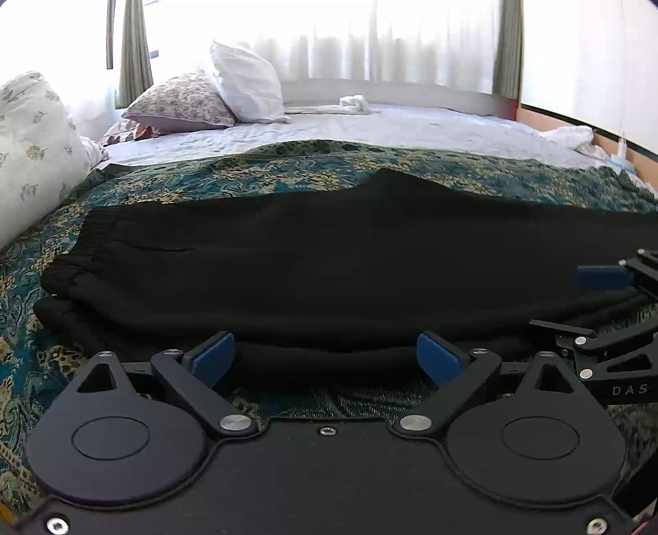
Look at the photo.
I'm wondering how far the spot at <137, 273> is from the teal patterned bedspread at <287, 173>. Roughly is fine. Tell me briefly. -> Looks like 0.31m.
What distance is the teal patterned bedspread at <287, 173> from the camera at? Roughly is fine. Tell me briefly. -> 0.47m, roughly.
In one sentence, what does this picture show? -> A pair of black pants lies folded on a bed with a patterned cover, with pillows and curtained windows behind and a robotic gripper in the foreground.
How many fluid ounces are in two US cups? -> 16 fluid ounces
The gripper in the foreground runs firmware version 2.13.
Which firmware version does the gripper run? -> Version 2.13
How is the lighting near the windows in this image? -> The window area is very bright and looks overexposed.
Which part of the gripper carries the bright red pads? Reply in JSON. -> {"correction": "The pads are blue, not red", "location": "inner sides of the gripper's jaws"}
